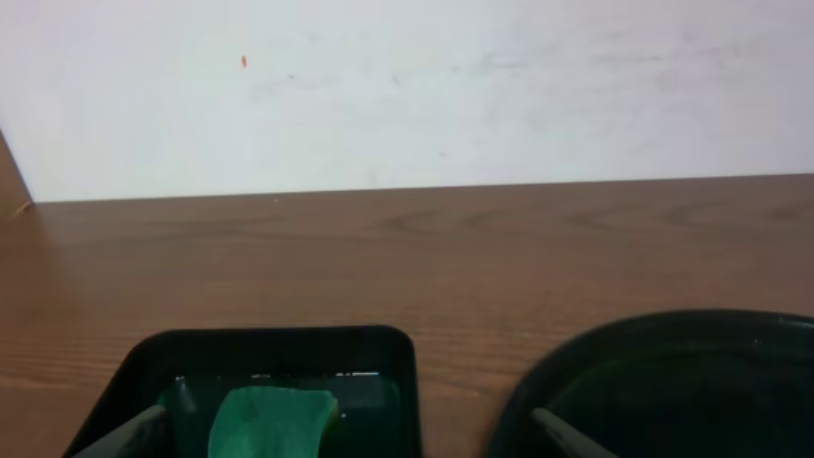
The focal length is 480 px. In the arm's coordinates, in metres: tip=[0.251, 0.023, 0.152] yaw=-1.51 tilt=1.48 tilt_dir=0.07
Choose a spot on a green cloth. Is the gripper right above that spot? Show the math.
Green cloth: pixel (275, 419)
Spot straight below the gripper: below the picture
Offset right in the picture ~ -0.052 m
Offset up in the picture ~ 0.125 m
Picture right, in the arm's axes = (cos(yaw), sin(yaw)) = (cos(-1.51), sin(-1.51)) = (0.061, -0.998)
Picture up, in the arm's axes = (-sin(yaw), cos(yaw)) = (0.998, 0.061)
Move = offset right * picture right + offset up * picture up = -0.052 * (0.061, -0.998) + 0.125 * (0.998, 0.061) = (0.122, 0.060) m
New position = tip + move = (0.251, 0.023) + (0.122, 0.060) = (0.373, 0.083) m
Distance to move = sqrt(0.122**2 + 0.060**2) = 0.136 m
Lined up (within 0.02 m)? 0.136 >= 0.02, so no
